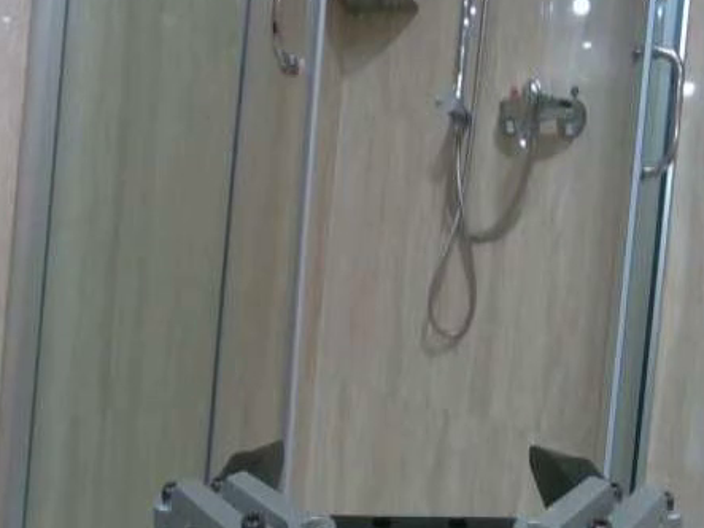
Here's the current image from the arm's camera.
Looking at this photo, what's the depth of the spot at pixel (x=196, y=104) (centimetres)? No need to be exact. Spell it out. Sixty centimetres.
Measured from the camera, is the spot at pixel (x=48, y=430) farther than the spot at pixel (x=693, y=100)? Nope.
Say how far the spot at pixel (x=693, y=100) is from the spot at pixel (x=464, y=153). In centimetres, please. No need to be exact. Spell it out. Fifty centimetres.
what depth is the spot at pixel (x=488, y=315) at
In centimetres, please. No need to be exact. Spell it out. One hundred twenty-one centimetres.
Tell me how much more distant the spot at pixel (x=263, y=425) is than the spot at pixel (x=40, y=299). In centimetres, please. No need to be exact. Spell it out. Forty-nine centimetres.
